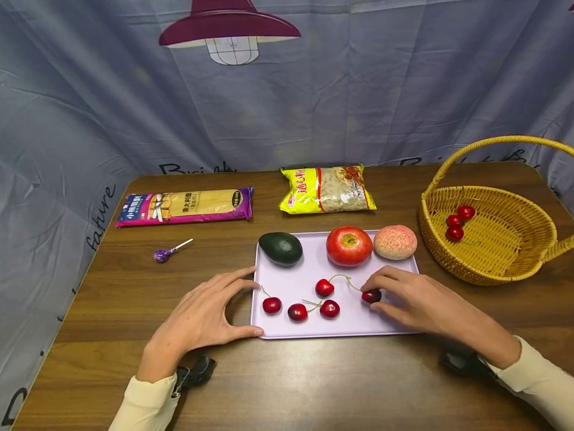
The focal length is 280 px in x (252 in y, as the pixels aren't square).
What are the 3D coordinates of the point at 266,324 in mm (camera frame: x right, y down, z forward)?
(-35, 204, 481)

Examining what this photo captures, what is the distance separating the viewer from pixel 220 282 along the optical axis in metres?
0.480

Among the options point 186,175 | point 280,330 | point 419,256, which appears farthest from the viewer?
point 186,175

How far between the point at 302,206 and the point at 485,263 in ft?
1.228

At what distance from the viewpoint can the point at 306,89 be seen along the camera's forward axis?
508 mm

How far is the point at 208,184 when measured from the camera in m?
0.689

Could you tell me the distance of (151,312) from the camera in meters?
0.516

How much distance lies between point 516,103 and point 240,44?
1.834 feet

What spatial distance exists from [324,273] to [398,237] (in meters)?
0.158

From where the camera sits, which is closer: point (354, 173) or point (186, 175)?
point (354, 173)

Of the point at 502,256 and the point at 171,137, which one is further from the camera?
the point at 171,137

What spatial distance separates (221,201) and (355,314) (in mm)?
376

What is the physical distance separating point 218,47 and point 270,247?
37.0 centimetres

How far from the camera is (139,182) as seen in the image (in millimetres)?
732

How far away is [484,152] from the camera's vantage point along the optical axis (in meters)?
0.647

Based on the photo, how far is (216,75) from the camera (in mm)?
480

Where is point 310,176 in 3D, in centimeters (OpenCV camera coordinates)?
(5.2, -9.5, 62.2)

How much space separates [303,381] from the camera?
0.428 m

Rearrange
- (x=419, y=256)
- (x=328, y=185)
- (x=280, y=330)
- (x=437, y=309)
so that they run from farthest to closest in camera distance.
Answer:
(x=328, y=185) > (x=419, y=256) > (x=280, y=330) > (x=437, y=309)

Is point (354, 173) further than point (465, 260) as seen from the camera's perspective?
Yes

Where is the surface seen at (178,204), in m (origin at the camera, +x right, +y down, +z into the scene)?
(-0.238, -0.028, 0.637)

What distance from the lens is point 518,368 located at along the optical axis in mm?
319

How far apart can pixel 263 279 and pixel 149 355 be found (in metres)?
0.211
